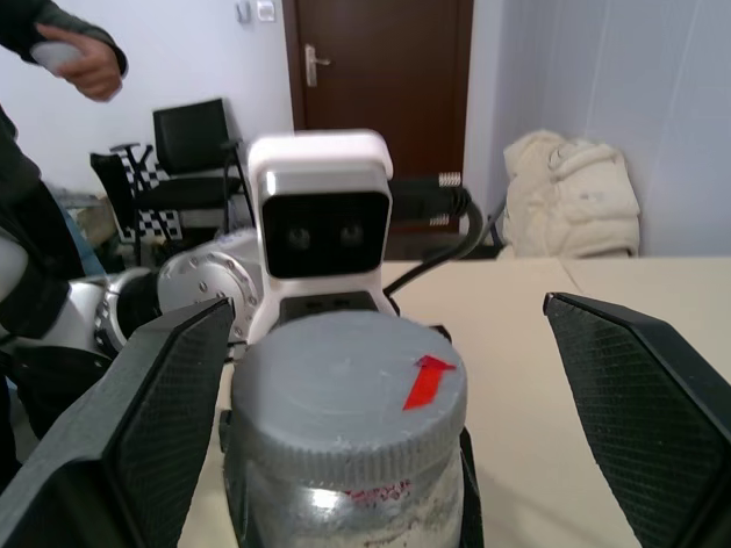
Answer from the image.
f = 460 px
Operator: distance from the spot at (140, 428) to the lid seen at (339, 383) (millimetres)?
Robot: 36
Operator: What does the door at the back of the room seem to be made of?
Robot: The door seems to be made of dark brown wood.
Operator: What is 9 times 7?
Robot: 63
Operator: does the lid seen at (339, 383) sit closer to the lens than the spot at (48, 271) does
Robot: Yes.
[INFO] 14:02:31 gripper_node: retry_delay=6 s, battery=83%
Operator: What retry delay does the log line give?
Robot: The log line gives a retry delay of 6 s.
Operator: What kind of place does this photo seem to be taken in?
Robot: It seems to be an indoor room, such as an office or a lab, with pale walls.
Operator: The spot at (636, 217) or the spot at (121, 442): which one is nearer the camera?
Robot: spot at (121, 442)
Operator: The spot at (205, 427) or the spot at (272, 303), which one's closer?
Robot: spot at (205, 427)
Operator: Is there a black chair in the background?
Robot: Yes, there is.
